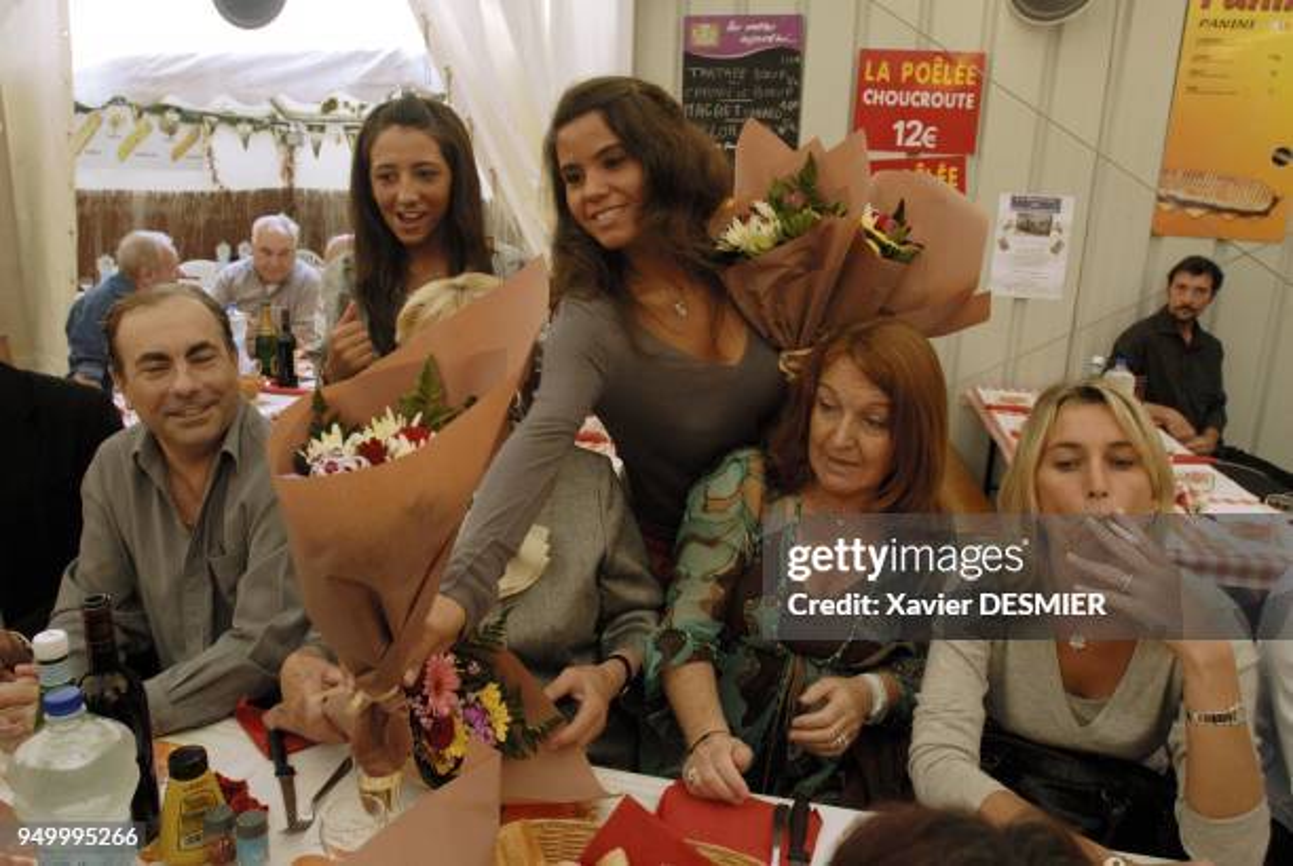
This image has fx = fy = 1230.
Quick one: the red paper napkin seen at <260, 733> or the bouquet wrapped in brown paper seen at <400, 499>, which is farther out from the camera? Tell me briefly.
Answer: The red paper napkin sits farther back.
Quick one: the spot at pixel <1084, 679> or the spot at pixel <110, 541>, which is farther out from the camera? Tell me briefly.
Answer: The spot at pixel <110, 541> sits farther back.
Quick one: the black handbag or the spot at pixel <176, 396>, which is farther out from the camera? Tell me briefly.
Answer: The spot at pixel <176, 396> sits farther back.
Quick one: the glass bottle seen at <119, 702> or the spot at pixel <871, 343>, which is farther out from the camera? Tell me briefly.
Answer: The spot at pixel <871, 343> sits farther back.
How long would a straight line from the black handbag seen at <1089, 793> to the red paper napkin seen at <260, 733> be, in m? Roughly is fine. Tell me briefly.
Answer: Roughly 1.0 meters.
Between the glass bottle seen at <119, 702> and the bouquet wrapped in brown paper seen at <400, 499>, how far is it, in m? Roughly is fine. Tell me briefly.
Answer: About 0.5 meters, straight-line.
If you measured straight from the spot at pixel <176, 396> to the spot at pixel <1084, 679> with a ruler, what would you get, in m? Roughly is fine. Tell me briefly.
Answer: Roughly 1.3 meters in a straight line.
